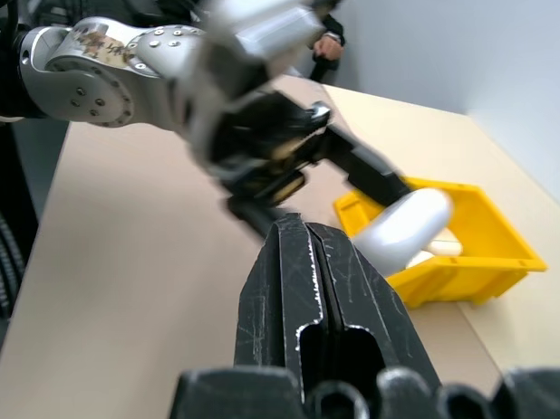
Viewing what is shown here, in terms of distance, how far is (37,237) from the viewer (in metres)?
0.275

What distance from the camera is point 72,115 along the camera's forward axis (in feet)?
0.794

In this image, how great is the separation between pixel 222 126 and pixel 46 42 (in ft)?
0.488

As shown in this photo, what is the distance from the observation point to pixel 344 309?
0.200 feet

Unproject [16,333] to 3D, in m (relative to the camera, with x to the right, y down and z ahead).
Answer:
(-0.165, 0.078, 0.222)

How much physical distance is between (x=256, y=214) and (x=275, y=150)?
0.033 meters

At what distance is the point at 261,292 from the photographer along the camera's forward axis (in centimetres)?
6.5

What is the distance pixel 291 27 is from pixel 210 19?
3.0 centimetres

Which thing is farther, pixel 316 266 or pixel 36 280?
pixel 36 280

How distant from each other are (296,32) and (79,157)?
30.1cm

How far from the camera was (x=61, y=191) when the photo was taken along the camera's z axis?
314 mm

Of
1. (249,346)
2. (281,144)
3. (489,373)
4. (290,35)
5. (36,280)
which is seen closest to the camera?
(249,346)

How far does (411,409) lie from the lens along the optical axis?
43mm

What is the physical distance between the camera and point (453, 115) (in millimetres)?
785

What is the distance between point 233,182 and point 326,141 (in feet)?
0.209

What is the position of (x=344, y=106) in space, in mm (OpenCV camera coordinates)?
(118, -188, 650)

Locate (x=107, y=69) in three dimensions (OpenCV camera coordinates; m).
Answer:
(-0.102, -0.083, 0.211)

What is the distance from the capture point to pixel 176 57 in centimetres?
20.4

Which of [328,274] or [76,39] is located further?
[76,39]

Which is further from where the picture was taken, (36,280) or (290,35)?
(36,280)

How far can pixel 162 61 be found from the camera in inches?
8.08

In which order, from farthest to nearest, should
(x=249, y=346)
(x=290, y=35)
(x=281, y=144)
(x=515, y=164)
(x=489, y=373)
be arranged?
1. (x=515, y=164)
2. (x=489, y=373)
3. (x=281, y=144)
4. (x=290, y=35)
5. (x=249, y=346)

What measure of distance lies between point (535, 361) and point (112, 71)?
1.394 feet
